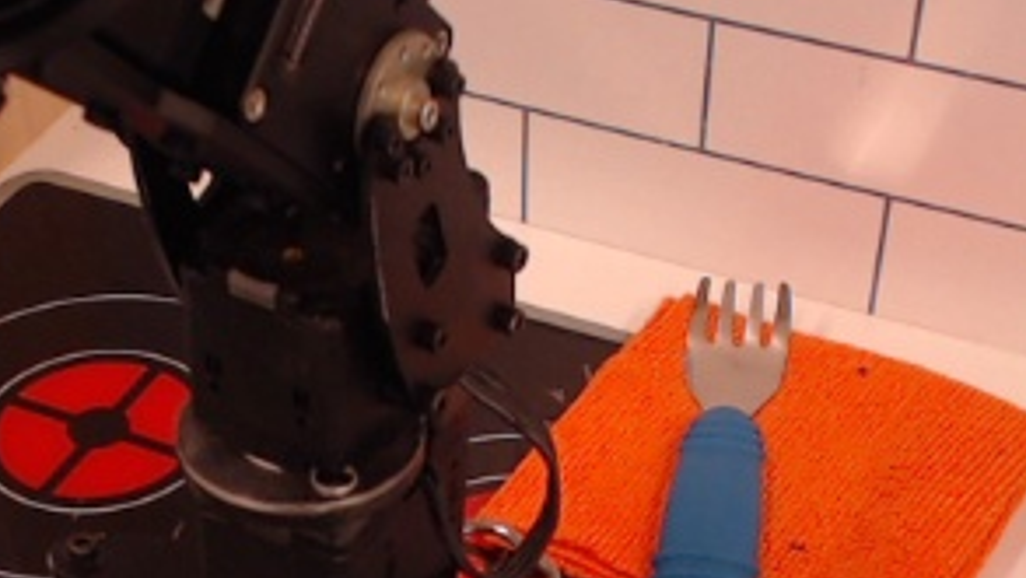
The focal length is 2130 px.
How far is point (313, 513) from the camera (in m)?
0.327
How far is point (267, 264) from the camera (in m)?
0.315
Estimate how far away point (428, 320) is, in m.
0.316
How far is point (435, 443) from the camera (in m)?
0.359
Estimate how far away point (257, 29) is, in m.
0.258
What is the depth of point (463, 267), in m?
0.321
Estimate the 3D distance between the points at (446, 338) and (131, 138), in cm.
5.5
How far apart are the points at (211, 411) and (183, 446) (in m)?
0.008
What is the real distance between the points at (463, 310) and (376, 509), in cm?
3.4
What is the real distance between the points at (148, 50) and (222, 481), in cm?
9.8
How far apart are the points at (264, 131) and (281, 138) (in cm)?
0.3
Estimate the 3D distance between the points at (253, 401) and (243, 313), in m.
0.016
